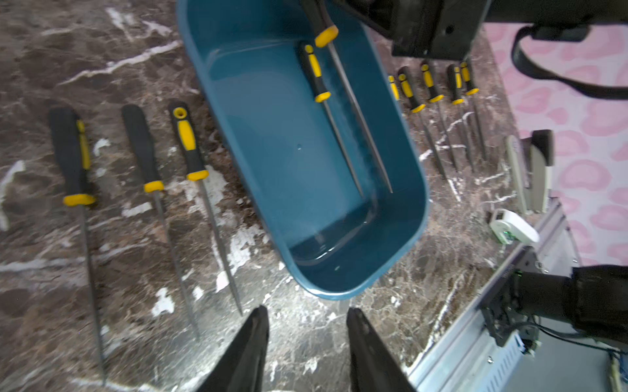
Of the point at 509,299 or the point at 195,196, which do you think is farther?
the point at 509,299

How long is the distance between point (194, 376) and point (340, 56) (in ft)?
1.005

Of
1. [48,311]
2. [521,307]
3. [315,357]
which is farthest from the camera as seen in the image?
[521,307]

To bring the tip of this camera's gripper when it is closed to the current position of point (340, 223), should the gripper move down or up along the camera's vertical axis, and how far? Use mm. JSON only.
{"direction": "up", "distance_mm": 21}

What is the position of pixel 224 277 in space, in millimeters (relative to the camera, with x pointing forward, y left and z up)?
(189, 71, -66)

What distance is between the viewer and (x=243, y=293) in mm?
194

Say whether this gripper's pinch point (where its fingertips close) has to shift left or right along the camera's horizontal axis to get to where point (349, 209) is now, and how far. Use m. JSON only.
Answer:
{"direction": "right", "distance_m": 0.048}

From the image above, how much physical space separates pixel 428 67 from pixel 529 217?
0.367m

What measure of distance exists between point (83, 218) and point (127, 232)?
0.026 metres

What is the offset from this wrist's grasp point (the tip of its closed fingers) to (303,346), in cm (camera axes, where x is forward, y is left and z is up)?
(11.5, 0.3, -8.5)

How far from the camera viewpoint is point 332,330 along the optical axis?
8.86 inches

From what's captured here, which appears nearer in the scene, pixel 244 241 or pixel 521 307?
pixel 244 241

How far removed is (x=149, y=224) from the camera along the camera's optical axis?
0.171m

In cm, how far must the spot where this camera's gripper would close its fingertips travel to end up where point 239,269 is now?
11.7

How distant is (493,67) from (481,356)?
1.708 ft

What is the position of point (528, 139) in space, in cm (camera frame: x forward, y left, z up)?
(42.8, -43.2, 10.1)

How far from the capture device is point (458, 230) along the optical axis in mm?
340

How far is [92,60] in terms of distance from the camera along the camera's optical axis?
0.169 meters

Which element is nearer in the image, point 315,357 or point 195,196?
point 195,196

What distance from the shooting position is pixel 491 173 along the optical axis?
1.336ft

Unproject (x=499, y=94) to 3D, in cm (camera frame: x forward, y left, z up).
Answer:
(46.2, -40.7, 19.8)

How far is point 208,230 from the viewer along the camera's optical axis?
7.41 inches

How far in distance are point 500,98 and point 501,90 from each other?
0.80 inches

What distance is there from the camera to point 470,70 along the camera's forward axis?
0.391m

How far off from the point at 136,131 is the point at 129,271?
0.097 metres

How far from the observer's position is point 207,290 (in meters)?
0.182

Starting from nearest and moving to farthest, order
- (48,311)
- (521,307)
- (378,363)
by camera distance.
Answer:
(378,363)
(48,311)
(521,307)
